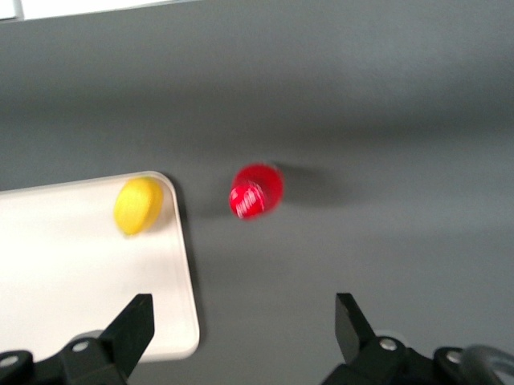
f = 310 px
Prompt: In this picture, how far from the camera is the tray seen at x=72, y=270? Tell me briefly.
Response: About 0.433 m from the camera.

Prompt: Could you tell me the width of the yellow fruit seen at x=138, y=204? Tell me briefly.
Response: Somewhere near 0.052 m.

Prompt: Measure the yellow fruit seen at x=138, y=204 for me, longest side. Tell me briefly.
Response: About 0.076 m, I think.

